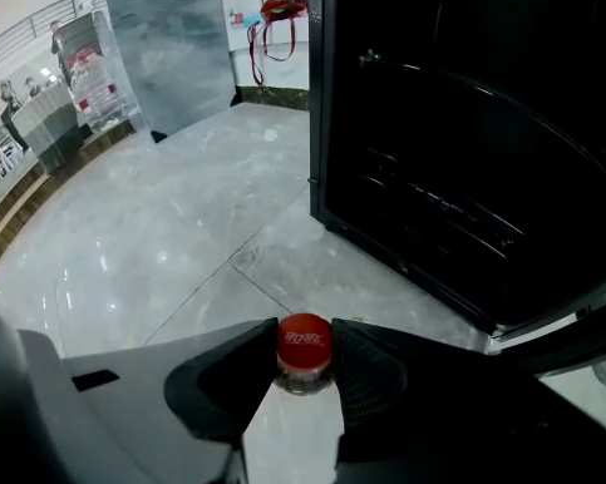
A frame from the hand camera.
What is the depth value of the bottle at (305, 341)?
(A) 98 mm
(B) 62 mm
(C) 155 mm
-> (A)
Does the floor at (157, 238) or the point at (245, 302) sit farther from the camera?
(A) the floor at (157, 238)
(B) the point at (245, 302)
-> (A)
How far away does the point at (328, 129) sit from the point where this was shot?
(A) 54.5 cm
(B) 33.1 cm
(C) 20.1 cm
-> (C)
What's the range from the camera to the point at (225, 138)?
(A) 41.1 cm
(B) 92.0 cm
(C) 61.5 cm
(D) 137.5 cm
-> (C)
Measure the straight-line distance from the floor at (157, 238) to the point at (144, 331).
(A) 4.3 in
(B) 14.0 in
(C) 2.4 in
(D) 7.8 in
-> (D)
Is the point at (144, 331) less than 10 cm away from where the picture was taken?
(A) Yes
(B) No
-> (B)
